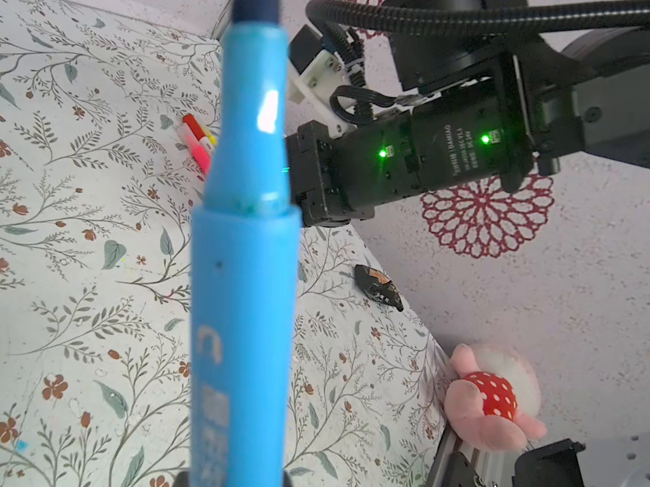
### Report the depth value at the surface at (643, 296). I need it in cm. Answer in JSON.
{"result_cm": 61.5}

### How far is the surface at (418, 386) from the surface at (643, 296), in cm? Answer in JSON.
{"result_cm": 30.7}

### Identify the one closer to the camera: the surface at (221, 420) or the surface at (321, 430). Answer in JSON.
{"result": "surface at (221, 420)"}

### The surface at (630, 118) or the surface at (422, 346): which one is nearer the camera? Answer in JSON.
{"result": "surface at (630, 118)"}

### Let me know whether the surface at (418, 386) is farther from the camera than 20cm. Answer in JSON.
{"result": true}

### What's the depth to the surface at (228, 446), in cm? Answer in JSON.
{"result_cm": 5.3}

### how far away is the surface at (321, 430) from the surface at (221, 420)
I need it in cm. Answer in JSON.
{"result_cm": 36.1}

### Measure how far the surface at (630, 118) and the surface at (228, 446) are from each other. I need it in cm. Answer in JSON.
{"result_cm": 24.9}

